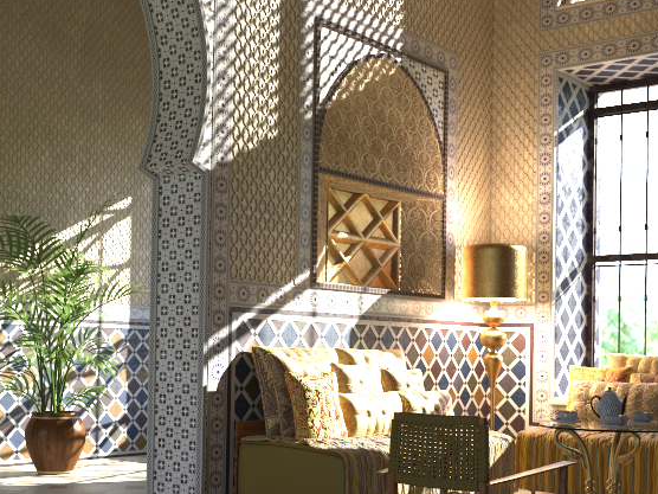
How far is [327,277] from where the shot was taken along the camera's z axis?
1089 centimetres

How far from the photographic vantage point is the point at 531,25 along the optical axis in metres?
13.1

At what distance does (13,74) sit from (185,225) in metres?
5.63

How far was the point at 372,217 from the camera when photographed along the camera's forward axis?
38.3 feet

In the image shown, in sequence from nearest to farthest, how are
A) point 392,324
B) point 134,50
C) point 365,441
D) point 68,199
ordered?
1. point 365,441
2. point 392,324
3. point 68,199
4. point 134,50

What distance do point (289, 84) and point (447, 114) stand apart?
2.85m

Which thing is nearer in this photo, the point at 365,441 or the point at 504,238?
the point at 365,441

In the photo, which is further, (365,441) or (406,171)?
(406,171)

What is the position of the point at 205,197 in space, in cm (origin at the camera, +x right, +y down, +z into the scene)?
(-108, -43, 917)

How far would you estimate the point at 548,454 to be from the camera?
10.9 m

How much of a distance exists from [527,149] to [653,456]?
4.29 metres

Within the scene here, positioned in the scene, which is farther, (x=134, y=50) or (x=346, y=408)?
(x=134, y=50)

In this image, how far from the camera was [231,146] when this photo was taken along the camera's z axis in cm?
949

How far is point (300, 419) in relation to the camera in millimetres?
8967

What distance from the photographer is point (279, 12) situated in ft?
33.2

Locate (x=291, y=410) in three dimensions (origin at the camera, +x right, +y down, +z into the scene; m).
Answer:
(-0.33, 1.44, 9.18)

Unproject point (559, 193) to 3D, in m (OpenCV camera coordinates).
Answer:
(2.77, -0.63, 12.76)

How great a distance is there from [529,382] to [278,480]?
15.4ft

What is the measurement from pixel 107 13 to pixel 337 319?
6812mm

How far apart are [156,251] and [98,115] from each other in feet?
19.3

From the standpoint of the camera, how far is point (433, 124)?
1217 centimetres

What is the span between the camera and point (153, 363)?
30.9ft

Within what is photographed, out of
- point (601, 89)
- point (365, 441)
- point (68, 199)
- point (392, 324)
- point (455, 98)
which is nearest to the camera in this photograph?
point (365, 441)
